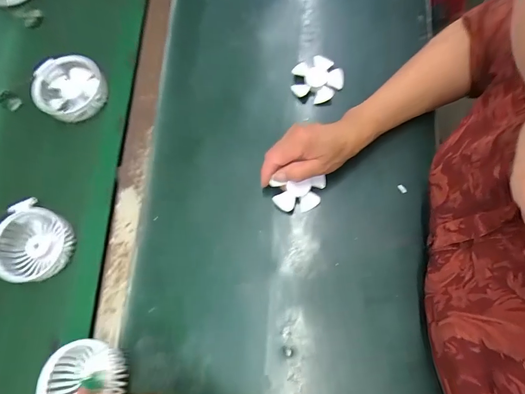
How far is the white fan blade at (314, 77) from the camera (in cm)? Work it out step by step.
Edges: (291, 86), (343, 86)
Physical size: about 7.6 cm
Apparent size = 343 - 291 = 52 px
Focal length: about 330 px
Distance = focal length * physical size / apparent size = 330 * 7.6 / 52 = 48.2 cm
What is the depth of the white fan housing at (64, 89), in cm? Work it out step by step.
Edges: (30, 89), (108, 89)
Physical size: about 11.2 cm
Apparent size = 108 - 30 = 78 px
Distance = focal length * physical size / apparent size = 330 * 11.2 / 78 = 47.4 cm
